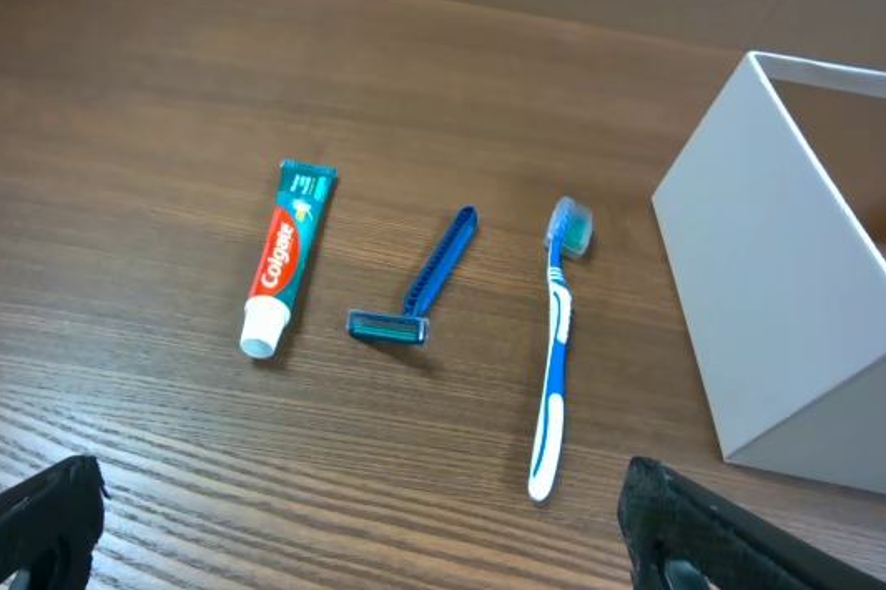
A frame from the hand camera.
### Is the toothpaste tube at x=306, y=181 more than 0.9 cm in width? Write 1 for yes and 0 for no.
1

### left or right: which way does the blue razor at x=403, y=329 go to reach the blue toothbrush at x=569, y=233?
right

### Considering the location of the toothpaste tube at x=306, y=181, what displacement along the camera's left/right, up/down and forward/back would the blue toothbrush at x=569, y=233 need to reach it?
15.4 cm left; 3.1 cm up; 0.7 cm forward

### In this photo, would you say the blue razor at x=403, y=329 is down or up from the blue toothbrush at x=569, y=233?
down

